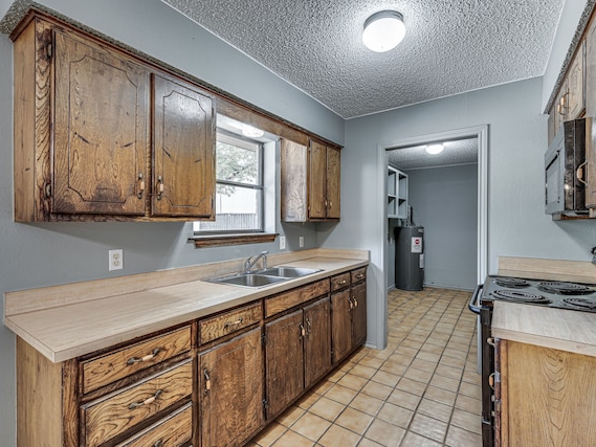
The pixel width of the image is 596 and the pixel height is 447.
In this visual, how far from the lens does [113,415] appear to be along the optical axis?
1123 millimetres

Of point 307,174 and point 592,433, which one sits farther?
point 307,174

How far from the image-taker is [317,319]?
235cm

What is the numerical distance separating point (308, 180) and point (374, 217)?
2.75 ft

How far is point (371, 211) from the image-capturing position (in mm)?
3178

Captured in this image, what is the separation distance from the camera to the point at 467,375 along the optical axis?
2.54 meters

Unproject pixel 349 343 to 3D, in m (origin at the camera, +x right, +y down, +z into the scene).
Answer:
(0.47, 1.10, 2.80)

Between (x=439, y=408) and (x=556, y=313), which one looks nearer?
(x=556, y=313)

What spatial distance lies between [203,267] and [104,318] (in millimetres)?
869

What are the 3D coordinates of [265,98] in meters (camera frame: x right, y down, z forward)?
(-0.24, -0.93, 2.29)

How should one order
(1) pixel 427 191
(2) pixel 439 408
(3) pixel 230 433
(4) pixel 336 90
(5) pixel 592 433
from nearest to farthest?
(5) pixel 592 433 → (3) pixel 230 433 → (2) pixel 439 408 → (4) pixel 336 90 → (1) pixel 427 191

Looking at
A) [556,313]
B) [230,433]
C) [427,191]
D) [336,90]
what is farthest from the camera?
[427,191]

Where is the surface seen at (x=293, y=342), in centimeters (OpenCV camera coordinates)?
(-3, 81, 209)

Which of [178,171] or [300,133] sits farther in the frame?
[300,133]

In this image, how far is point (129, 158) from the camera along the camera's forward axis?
148cm

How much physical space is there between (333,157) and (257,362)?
7.18 feet

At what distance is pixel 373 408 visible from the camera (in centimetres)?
211

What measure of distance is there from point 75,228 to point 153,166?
0.48 m

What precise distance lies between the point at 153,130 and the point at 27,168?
534 millimetres

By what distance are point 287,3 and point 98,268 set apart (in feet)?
5.59

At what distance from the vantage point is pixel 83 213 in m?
1.33

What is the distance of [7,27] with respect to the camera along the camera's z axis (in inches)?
51.8

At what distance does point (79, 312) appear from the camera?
1.37 meters
